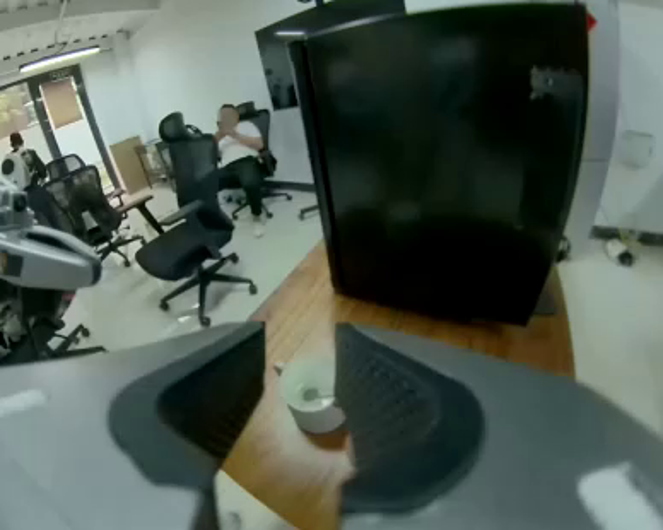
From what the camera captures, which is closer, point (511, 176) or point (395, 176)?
point (511, 176)

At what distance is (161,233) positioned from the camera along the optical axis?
1.461 m

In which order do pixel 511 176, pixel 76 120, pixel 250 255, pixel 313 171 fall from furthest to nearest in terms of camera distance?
pixel 76 120, pixel 250 255, pixel 313 171, pixel 511 176

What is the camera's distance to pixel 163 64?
249.4cm

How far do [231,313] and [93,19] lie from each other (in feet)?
14.729

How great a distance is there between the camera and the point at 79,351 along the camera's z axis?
1122 mm

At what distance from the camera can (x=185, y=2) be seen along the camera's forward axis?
5.740 ft

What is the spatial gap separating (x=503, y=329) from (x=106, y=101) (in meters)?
5.846

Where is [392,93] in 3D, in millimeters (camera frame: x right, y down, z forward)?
(81, -206, 270)

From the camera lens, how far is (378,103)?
0.285 metres

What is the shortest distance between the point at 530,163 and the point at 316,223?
1994 mm

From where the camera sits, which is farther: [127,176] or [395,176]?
[127,176]

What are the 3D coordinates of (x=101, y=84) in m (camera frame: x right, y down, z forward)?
(-4.136, -3.064, 2.770)

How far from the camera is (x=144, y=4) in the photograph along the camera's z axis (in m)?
1.703

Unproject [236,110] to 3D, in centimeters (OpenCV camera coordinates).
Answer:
(-89.6, -146.1, 204.5)

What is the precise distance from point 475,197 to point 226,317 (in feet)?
4.865

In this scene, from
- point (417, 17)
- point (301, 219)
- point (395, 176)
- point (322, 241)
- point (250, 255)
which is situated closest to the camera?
point (417, 17)

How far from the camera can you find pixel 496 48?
0.192 meters

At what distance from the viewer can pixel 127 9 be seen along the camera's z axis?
1579 millimetres

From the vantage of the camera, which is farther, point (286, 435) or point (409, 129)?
point (286, 435)

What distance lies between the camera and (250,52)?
1898mm

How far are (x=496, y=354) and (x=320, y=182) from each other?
0.410 metres

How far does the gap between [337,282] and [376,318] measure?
0.105m
